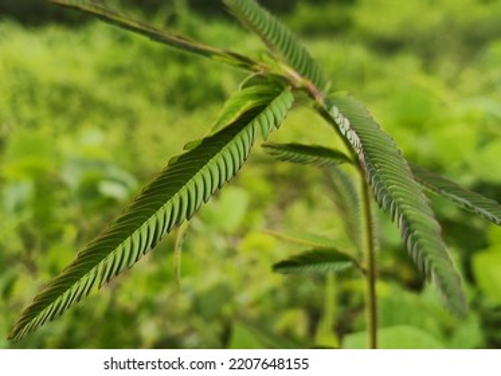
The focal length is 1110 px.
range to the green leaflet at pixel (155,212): 18.4 centimetres
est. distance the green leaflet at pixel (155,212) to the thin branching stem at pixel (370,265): 7.1 centimetres
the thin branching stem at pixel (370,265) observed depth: 23.9 centimetres
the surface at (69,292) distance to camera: 18.4 centimetres
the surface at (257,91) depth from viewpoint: 19.9 centimetres
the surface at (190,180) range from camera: 18.6 centimetres
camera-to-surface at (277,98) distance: 19.9 centimetres
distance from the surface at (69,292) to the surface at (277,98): 5.1 centimetres
